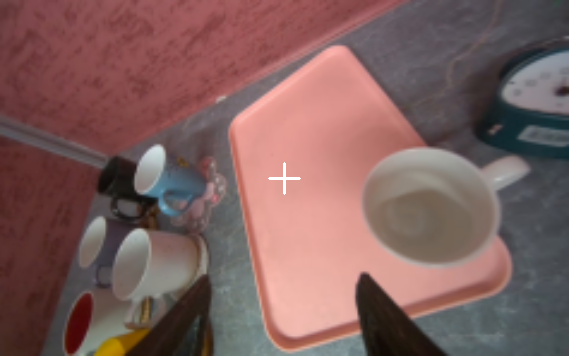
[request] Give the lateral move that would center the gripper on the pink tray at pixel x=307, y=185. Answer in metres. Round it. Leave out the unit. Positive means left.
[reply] -0.04
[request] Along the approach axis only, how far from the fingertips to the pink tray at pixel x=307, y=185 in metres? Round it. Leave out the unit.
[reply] 0.20
